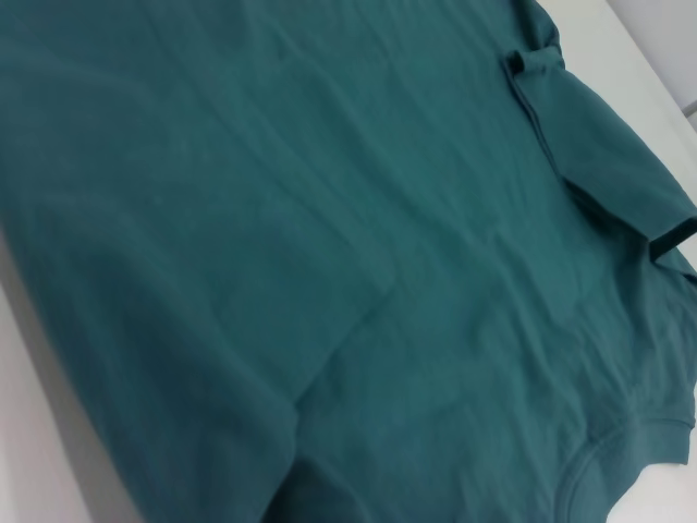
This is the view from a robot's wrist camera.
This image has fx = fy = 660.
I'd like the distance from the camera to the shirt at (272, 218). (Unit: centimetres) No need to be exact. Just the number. 26
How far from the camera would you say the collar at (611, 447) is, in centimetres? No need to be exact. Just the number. 33
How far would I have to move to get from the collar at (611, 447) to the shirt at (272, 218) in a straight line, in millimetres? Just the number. 206
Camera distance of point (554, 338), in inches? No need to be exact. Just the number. 14
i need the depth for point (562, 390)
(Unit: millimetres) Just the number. 326
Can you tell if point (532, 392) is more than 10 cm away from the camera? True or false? true
